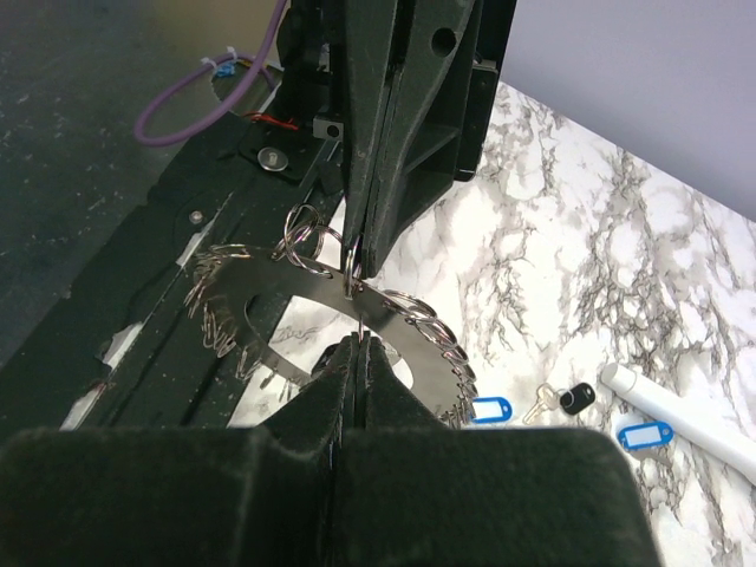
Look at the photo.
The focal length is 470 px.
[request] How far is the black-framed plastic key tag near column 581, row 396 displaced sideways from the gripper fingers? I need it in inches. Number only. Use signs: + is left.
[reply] -8.2
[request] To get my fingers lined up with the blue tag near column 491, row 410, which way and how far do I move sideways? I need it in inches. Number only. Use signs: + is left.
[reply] -4.2
